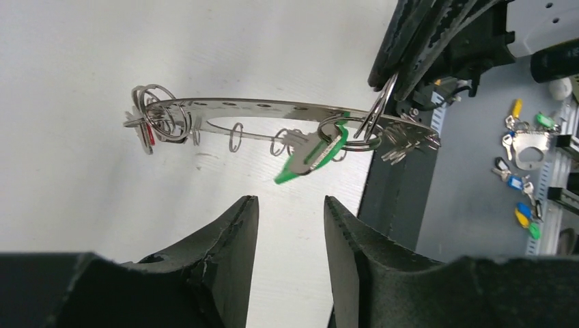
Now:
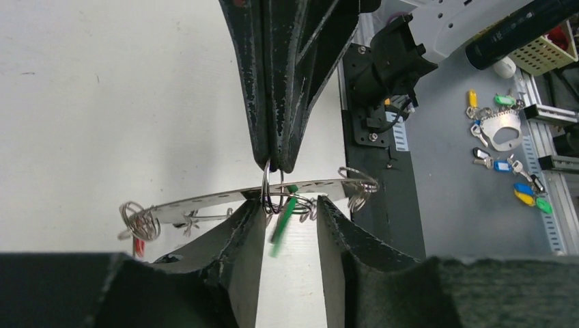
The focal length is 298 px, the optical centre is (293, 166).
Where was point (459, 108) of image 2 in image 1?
[501, 114]
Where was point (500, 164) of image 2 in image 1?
[514, 180]
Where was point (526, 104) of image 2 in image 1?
[562, 132]
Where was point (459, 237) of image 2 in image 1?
[452, 233]
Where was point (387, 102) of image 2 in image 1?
[438, 82]
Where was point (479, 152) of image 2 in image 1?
[501, 163]
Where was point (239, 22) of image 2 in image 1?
moved
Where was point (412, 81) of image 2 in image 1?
[482, 69]
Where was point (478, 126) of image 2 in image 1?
[511, 137]
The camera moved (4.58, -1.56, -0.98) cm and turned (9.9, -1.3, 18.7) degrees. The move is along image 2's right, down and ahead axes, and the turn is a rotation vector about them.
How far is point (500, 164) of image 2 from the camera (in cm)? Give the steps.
In image 1: (514, 180)
Lens distortion: small
Corrected for the turn = (514, 180) rotated by (-9.9, 1.3, -18.7) degrees = (526, 157)
Shift in x = 526 − 500 = 26 px
Pixels from centre = 526 − 293 = 233 px
Depth = (focal length × move right − pixels from centre × move ahead) / shift = (298 × 4.58 − 233 × (-0.98)) / 26 = (1364.84 − (-228.34)) / 26 = 1593.18 / 26 = 61.3 cm
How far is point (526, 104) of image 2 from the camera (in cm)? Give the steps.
In image 1: (562, 132)
Lens distortion: small
Corrected for the turn = (562, 132) rotated by (-9.9, 1.3, -18.7) degrees = (549, 98)
Shift in x = 549 − 526 = 23 px
Pixels from centre = 549 − 293 = 256 px
Depth = (focal length × move right − pixels from centre × move ahead) / shift = (298 × 4.58 − 256 × (-0.98)) / 23 = (1364.84 − (-250.88)) / 23 = 1615.72 / 23 = 70.2 cm
